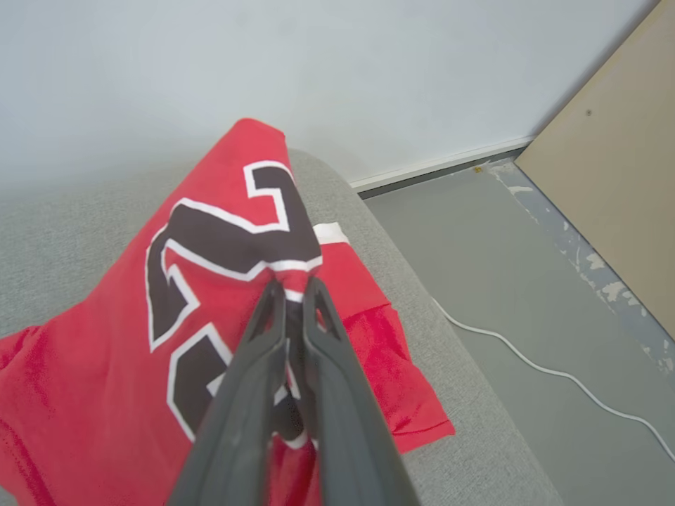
Operator: What distance is the grey floor located at (503, 281) from the camera at? Reply in plain English.
Robot: The camera is separated from the grey floor located at (503, 281) by 77.3 cm.
Operator: Checking: how far is pixel (600, 372) from my camera right now? Reply in plain English.
Robot: Measured from the camera, pixel (600, 372) is 71.0 cm away.
Operator: Along the viewing direction, how far away is pixel (501, 274)? Reply in plain English.
Robot: Along the camera's viewing axis, pixel (501, 274) is 78.3 cm out.
Operator: is pixel (346, 26) nearer to camera compared to pixel (316, 138)
Robot: Yes
Operator: Tell me the distance between the camera and pixel (484, 22). Reply in plain English.
Robot: Looking through the camera, pixel (484, 22) is about 54.6 cm away.
Operator: Is it more than 40 cm from the camera to pixel (58, 270)?
Robot: No
Operator: Tell me how far into the scene pixel (396, 420) sits, measured from the camera. Reply in plain English.
Robot: The z-distance from the camera to pixel (396, 420) is 20.4 cm.
